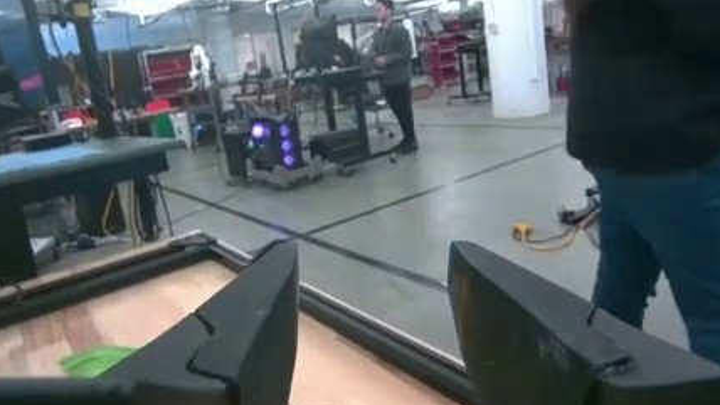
**Need depth of the point at (125,86) from the camera. Answer in meters. Leave out the unit.**
5.09

**Quick one: depth of the point at (414,9) in meters? Leave out the unit.**
5.86

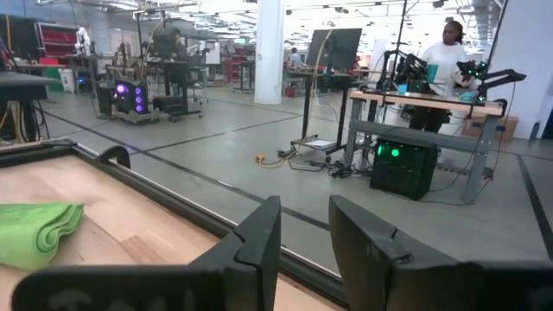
**Need depth of the point at (68,134) from the camera. Answer in meters. Leave out the unit.**
3.50

**Quick one: depth of the point at (295,131) in meters? Leave out the unit.**
4.39

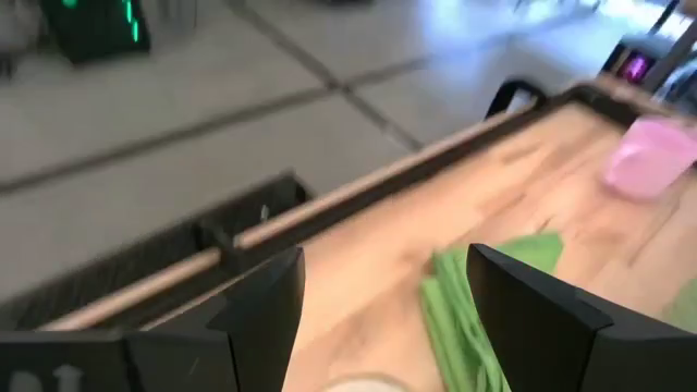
**Need depth of the point at (290,87) from the camera. Answer in meters. Leave out the unit.**
2.15

**Quick one: depth of the point at (400,117) in meters? Leave out the unit.**
2.07

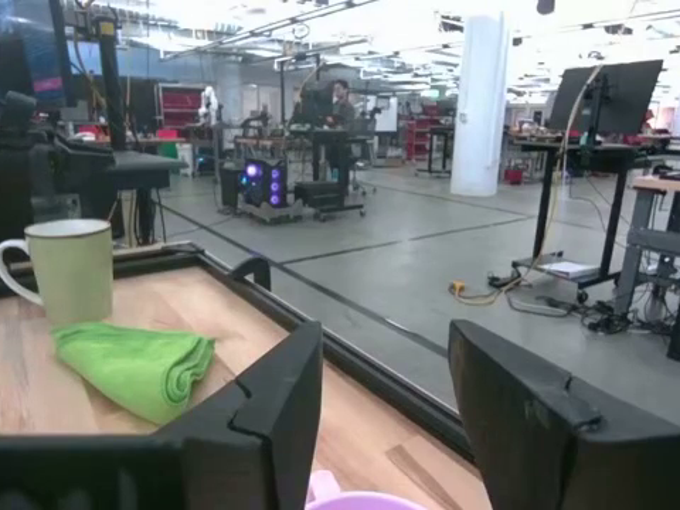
**Need depth of the point at (397,37) from the camera. Answer in meters. Leave out the unit.**
5.72

**Quick one: depth of the point at (536,112) in meters? Leave out the unit.**
5.68

